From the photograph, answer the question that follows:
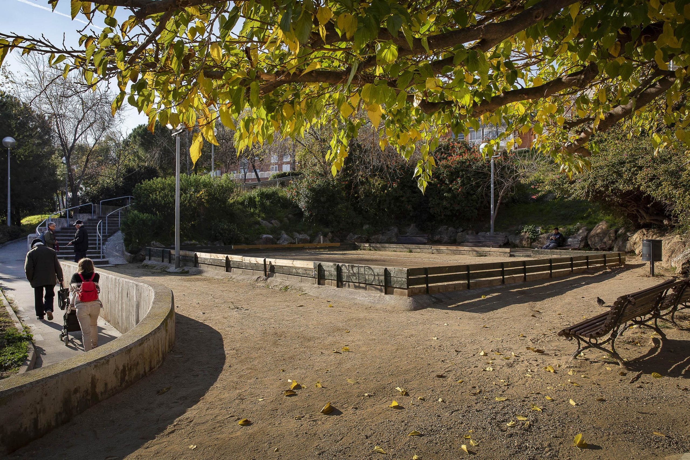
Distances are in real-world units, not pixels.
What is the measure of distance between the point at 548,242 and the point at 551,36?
74.3 ft

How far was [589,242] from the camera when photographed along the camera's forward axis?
2508 cm

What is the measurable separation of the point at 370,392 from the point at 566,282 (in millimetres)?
10345

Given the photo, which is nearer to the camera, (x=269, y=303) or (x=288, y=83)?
(x=288, y=83)

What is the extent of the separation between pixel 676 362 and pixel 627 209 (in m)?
19.5

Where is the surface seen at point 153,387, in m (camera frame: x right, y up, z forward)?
(-1.87, -1.55, 4.63)

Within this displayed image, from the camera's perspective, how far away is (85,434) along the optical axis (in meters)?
3.52

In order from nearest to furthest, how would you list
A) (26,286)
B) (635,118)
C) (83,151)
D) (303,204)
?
1. (635,118)
2. (26,286)
3. (303,204)
4. (83,151)

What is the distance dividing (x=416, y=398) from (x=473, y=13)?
3.73 metres

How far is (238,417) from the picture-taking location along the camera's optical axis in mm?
3879

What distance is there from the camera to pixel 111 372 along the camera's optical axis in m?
4.18

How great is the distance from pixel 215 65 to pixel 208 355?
3.48 metres

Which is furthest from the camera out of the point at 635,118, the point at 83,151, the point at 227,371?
the point at 83,151

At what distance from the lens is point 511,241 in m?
29.5

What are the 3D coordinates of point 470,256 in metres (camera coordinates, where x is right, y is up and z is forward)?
(5.60, -1.19, 21.16)

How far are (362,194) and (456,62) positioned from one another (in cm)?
2862

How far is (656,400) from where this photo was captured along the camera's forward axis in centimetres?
403

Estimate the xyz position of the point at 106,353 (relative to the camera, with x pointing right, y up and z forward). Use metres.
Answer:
(-2.11, -1.09, 4.19)

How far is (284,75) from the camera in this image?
4.18m

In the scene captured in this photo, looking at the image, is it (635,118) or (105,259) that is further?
(105,259)

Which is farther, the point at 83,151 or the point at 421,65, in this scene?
the point at 83,151

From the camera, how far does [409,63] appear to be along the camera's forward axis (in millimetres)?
4086

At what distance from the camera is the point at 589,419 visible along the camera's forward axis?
3.67 meters
